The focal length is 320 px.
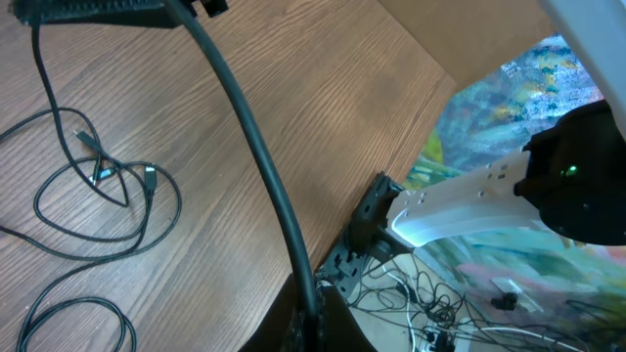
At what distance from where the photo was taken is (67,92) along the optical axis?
46.0 centimetres

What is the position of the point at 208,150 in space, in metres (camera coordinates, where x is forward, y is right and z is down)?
(0.524, -0.173, -0.043)

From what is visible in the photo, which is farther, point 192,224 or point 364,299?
point 364,299

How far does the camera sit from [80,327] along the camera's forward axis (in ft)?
1.30

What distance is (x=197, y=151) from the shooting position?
1.690 feet

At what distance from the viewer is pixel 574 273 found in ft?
3.78

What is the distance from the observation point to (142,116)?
494mm

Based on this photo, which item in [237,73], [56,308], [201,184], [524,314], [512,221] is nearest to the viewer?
[512,221]

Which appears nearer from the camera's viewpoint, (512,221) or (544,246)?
(512,221)

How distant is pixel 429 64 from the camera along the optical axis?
82.6cm

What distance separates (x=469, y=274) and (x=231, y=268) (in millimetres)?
1448

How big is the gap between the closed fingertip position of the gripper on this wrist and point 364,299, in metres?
1.57

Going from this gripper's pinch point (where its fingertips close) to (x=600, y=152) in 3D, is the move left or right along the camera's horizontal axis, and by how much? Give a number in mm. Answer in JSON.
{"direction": "right", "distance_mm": 193}

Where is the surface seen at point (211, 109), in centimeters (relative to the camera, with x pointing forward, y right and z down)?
(54.5, -17.5, -11.6)

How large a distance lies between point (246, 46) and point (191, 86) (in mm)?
142

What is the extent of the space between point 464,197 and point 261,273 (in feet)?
1.09

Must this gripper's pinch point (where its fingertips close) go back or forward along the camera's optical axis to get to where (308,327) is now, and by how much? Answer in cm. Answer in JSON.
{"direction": "back", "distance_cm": 1.9}

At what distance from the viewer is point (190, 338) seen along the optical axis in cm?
44.1

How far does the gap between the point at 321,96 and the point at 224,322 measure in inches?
17.53

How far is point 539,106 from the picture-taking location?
2.616 ft

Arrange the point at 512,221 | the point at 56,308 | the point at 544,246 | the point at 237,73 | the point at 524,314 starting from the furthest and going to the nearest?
1. the point at 524,314
2. the point at 544,246
3. the point at 237,73
4. the point at 56,308
5. the point at 512,221

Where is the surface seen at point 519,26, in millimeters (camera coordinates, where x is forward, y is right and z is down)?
(685, 448, -326)

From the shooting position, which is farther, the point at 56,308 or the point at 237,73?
the point at 237,73

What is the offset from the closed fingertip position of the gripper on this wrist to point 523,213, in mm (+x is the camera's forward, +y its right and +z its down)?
(158, 170, -4)

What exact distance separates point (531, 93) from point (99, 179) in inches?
36.88

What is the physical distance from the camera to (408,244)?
0.41 meters

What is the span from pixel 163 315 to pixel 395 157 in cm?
51.5
